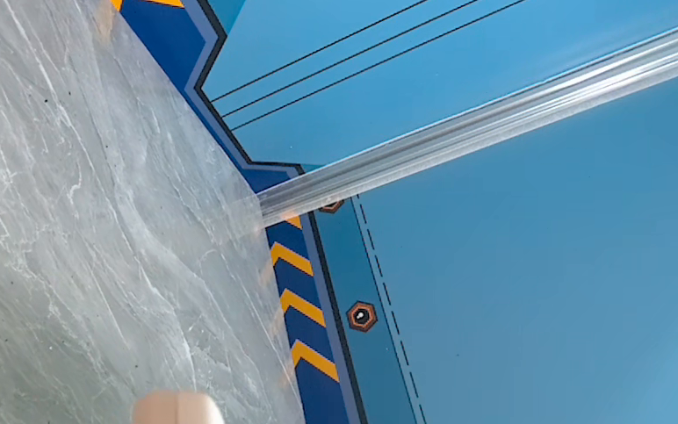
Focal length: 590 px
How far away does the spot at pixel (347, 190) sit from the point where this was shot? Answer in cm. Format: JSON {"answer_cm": 100.6}
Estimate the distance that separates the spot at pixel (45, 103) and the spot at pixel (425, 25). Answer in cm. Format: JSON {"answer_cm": 54.1}
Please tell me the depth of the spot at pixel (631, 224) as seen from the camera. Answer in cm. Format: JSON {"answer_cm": 91.8}
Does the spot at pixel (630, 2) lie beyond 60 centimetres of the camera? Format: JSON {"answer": true}
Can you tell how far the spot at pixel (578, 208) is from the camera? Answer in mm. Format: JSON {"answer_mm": 942}
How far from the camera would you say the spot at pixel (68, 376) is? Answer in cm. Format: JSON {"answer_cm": 31.1}
